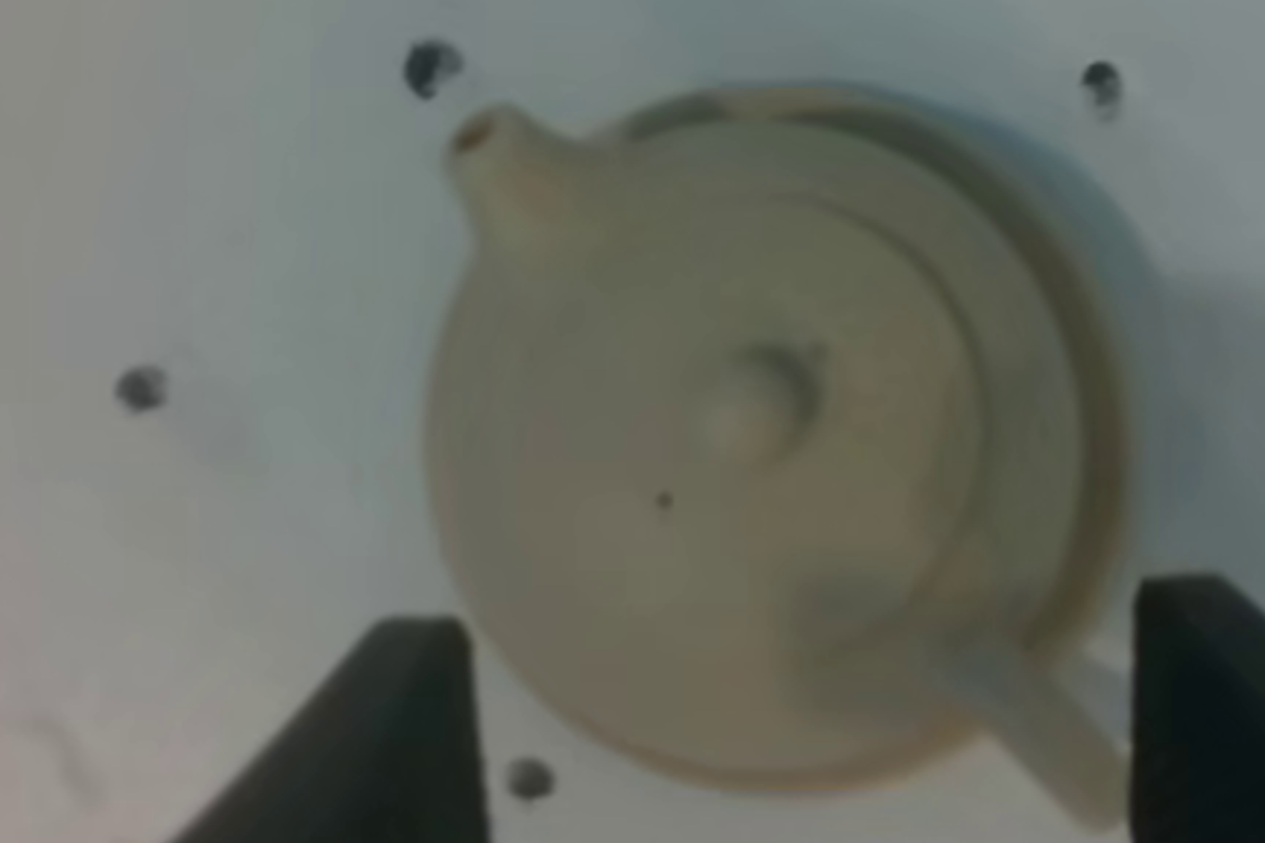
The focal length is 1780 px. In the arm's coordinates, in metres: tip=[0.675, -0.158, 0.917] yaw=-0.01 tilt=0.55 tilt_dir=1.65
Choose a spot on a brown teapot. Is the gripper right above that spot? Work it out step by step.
Brown teapot: at (751, 437)
Going straight down, the gripper lands at: (764, 600)
Gap right in the picture ≈ -0.001 m
Gap up in the picture ≈ 0.019 m
Picture right, in the arm's axes = (cos(yaw), sin(yaw)) = (cos(-0.01), sin(-0.01)) = (1.000, -0.010)
Picture up, in the arm's axes = (-sin(yaw), cos(yaw)) = (0.010, 1.000)
Move = gap right × picture right + gap up × picture up = -0.001 × (1.000, -0.010) + 0.019 × (0.010, 1.000) = (-0.001, 0.019) m
Goal = tip + move = (0.675, -0.158) + (-0.001, 0.019) = (0.674, -0.139) m
Length of the move = √((-0.001)² + 0.019²) = 0.019 m
Lined up (within 0.02 m)? 0.019 < 0.02, so yes
